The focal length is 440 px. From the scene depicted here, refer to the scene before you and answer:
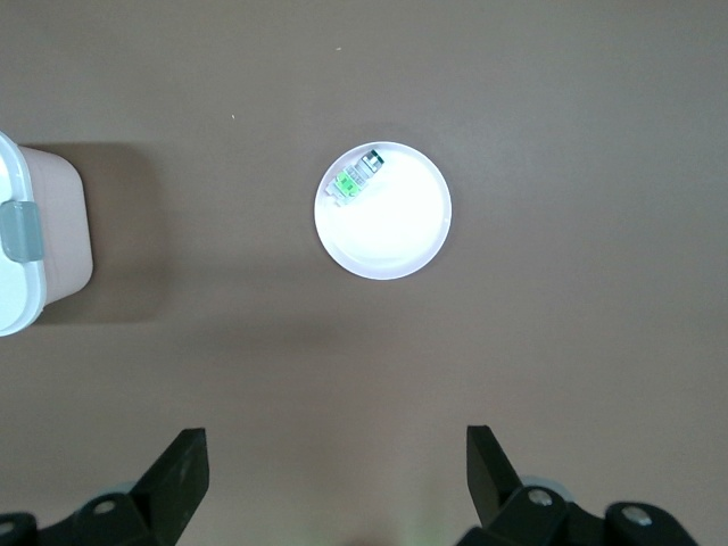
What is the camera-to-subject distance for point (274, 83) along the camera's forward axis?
586 millimetres

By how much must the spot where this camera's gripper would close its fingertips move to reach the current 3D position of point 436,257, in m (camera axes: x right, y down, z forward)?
(0.108, -0.084, 0.454)

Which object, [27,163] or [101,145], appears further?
[101,145]

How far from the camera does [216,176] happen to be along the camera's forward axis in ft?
1.998

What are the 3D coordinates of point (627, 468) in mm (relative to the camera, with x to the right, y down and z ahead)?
(395, 292, 659)

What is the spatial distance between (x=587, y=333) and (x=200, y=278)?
561 mm

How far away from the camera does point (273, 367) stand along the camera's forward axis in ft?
2.139

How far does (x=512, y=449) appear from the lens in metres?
0.661

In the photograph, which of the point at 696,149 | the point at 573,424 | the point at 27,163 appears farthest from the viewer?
the point at 573,424

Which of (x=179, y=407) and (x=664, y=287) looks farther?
(x=179, y=407)

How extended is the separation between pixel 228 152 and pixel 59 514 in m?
0.643

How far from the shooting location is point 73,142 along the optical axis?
60.8 cm

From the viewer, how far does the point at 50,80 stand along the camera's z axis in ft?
1.952

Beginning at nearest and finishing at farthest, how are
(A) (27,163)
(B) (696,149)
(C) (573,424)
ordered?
1. (A) (27,163)
2. (B) (696,149)
3. (C) (573,424)

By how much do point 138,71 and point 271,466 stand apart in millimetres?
602

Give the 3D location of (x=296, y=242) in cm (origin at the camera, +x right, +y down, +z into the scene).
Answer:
(-9.9, -4.5, 62.0)

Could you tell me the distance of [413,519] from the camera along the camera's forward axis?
68.6 centimetres

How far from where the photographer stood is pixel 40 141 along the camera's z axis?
0.609 m

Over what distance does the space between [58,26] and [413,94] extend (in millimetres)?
483

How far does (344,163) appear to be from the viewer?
0.586 m

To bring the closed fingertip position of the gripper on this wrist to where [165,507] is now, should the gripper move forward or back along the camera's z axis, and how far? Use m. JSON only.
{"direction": "back", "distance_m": 0.045}

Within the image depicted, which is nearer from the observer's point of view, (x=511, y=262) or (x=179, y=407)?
(x=511, y=262)

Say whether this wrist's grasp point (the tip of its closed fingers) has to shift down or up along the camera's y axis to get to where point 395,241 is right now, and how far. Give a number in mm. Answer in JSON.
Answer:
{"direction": "up", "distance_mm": 106}

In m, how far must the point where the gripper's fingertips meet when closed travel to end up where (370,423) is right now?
0.524

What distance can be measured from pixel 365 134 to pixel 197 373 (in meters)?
0.426

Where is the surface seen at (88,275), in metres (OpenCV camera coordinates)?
(-0.394, 0.001, 0.618)

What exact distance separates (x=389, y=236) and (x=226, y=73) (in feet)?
1.013
